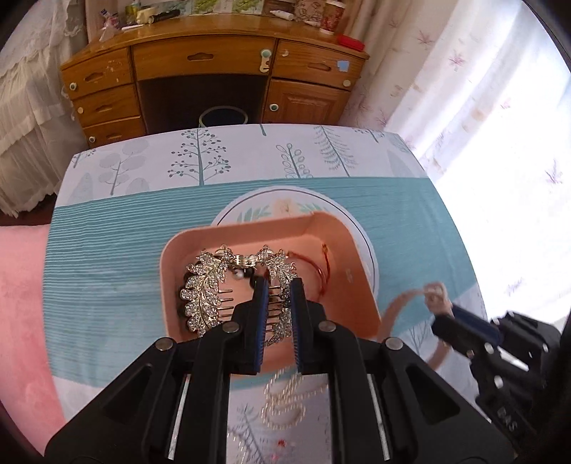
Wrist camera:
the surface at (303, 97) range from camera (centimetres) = 76
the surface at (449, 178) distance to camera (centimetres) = 44
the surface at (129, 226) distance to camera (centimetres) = 21
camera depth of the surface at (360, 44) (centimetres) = 57
